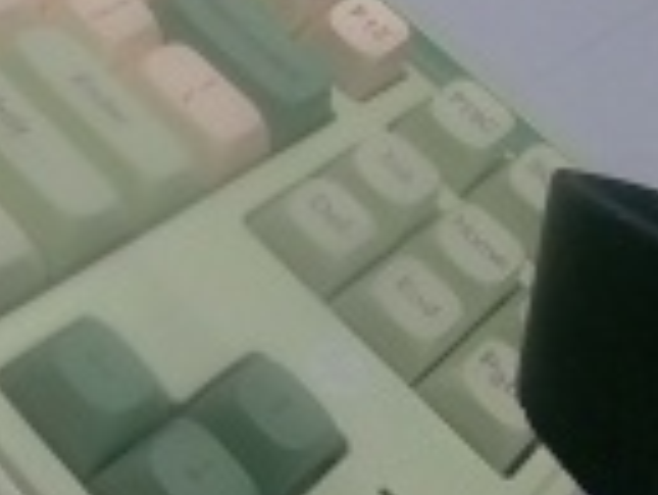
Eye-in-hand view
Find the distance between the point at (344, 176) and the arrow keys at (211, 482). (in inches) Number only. 2.9
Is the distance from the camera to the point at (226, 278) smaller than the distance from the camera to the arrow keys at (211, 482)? No.
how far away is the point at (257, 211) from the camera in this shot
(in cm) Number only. 19.1
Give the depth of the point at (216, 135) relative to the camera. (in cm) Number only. 19.0
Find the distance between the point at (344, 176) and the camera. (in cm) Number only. 20.1
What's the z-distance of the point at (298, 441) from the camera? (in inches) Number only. 6.2
